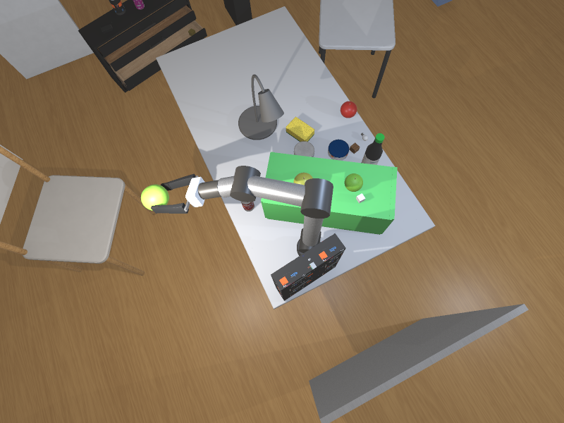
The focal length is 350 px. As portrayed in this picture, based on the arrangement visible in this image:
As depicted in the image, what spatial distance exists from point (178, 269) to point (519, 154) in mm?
2263

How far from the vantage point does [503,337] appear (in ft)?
6.155

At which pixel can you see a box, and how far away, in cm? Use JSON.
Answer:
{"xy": [308, 266], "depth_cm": 99.6}

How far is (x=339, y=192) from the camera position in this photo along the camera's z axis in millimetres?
1199

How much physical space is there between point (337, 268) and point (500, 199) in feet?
4.750

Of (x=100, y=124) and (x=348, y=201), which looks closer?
(x=348, y=201)

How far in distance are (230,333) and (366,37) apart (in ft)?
6.115

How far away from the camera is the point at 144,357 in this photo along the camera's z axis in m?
1.911

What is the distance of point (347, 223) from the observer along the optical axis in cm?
126.6

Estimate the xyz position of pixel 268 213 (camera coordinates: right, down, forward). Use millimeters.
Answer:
(-48, 7, 1295)

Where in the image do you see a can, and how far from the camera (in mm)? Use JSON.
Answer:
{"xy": [338, 149], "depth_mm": 1414}

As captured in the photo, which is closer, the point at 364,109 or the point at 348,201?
the point at 348,201

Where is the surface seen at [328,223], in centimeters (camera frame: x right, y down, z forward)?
(17.1, 4.3, 129.3)

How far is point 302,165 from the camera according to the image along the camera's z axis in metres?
1.240

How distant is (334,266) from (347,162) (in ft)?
1.238

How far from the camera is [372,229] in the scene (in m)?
1.280

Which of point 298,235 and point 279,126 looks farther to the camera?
point 279,126

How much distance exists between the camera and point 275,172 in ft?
4.049

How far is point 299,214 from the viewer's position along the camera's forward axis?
1.255 metres

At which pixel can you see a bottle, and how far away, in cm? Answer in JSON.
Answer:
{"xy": [374, 151], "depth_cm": 126.0}
